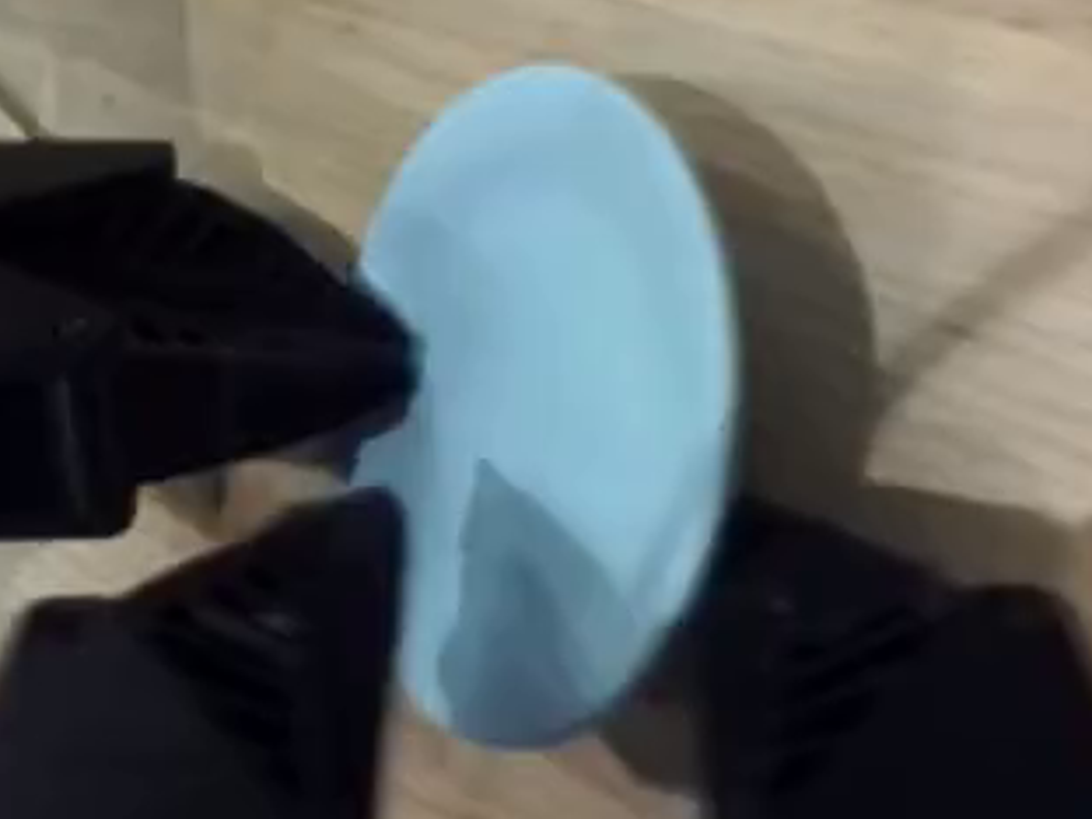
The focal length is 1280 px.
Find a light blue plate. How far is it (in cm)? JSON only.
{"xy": [540, 257], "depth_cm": 21.8}
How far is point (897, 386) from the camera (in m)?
0.209
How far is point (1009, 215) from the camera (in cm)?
19.8
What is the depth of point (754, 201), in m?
0.219
